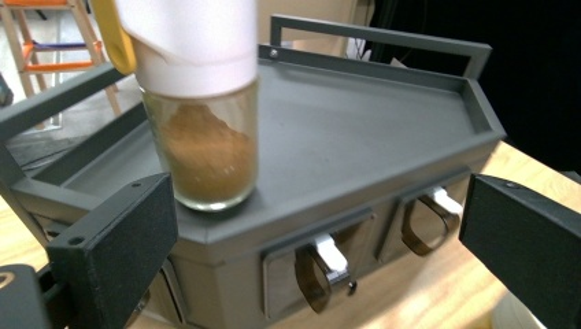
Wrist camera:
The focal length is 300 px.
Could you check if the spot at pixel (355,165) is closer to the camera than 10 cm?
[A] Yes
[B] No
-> [B]
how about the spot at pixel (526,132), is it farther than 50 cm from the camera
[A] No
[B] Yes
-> [B]
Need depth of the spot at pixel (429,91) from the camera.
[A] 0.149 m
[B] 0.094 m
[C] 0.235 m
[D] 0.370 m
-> [D]
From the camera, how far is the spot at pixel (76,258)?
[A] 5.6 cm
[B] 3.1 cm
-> [A]
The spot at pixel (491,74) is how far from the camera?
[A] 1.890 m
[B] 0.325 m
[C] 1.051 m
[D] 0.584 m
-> [C]
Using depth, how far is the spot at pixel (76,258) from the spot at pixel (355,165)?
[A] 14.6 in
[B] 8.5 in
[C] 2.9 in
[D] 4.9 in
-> [B]
